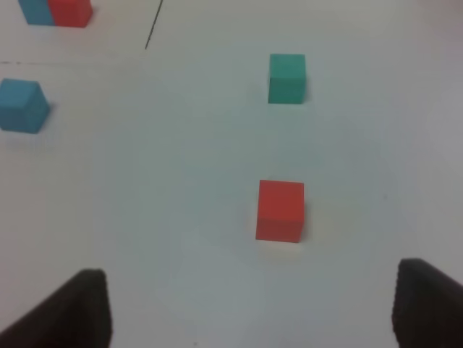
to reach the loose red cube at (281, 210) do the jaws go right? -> Yes.
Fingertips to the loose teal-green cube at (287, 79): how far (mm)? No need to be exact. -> Estimated at 402 mm.
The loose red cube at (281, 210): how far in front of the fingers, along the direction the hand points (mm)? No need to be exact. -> 235 mm in the pointing direction.
